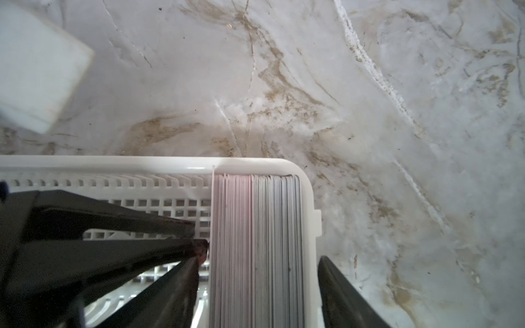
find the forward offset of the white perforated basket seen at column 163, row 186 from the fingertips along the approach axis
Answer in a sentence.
The forward offset of the white perforated basket seen at column 163, row 186 from the gripper's fingertips along the approach axis is 5.8 cm.
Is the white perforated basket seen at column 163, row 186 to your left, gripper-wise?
yes
